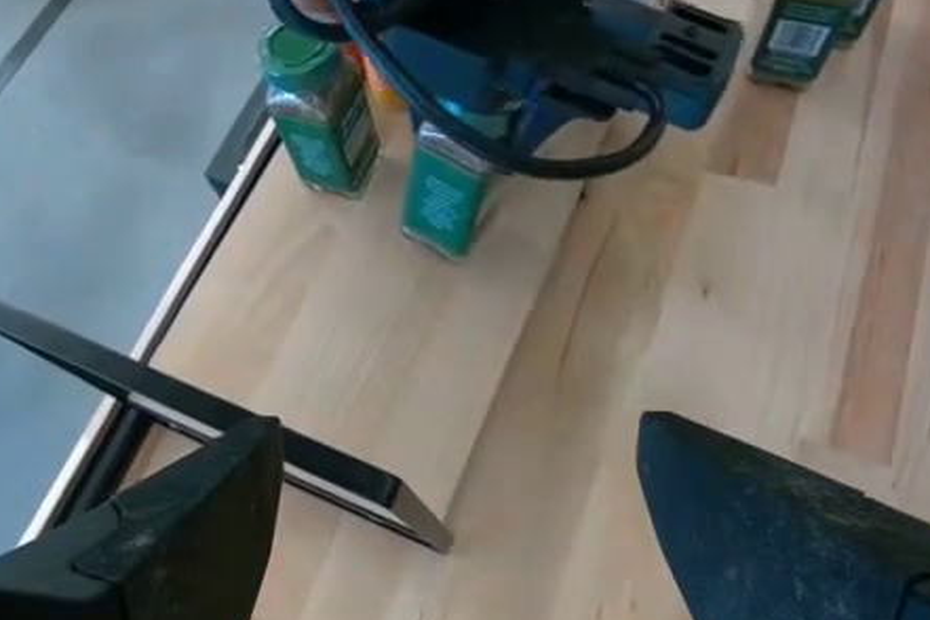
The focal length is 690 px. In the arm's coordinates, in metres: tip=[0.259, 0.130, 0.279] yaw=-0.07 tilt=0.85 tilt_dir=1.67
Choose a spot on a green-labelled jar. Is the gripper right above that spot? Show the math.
Green-labelled jar: at (317, 98)
Where the gripper would land: (512, 607)
Gap right in the image ~ -0.076 m
Gap up in the image ~ 0.234 m
Image right, in the arm's axes = (cos(yaw), sin(yaw)) = (cos(-0.07), sin(-0.07)) = (0.998, -0.070)
Image up, in the arm's axes = (-sin(yaw), cos(yaw)) = (0.070, 0.998)
Move = gap right * image right + gap up * image up = -0.076 * (0.998, -0.070) + 0.234 * (0.070, 0.998) = (-0.059, 0.239) m
New position = tip + move = (0.259, 0.130) + (-0.059, 0.239) = (0.200, 0.369) m
Distance to move = sqrt((-0.059)**2 + 0.239**2) = 0.246 m
Lined up (within 0.02 m)? 0.246 >= 0.02, so no
